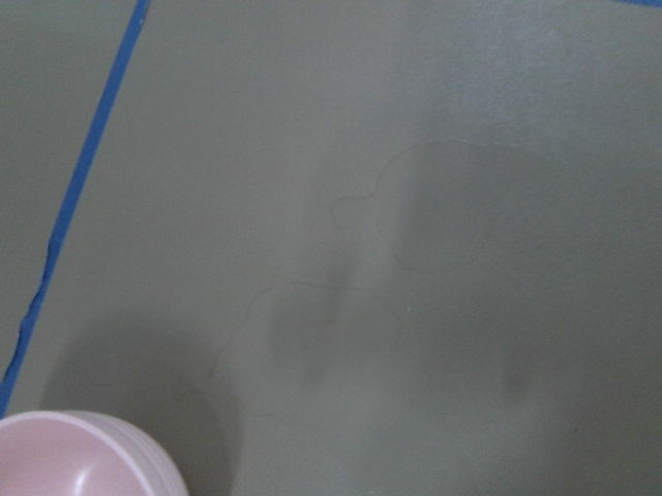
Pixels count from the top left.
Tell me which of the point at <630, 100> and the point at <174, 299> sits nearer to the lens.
the point at <630, 100>
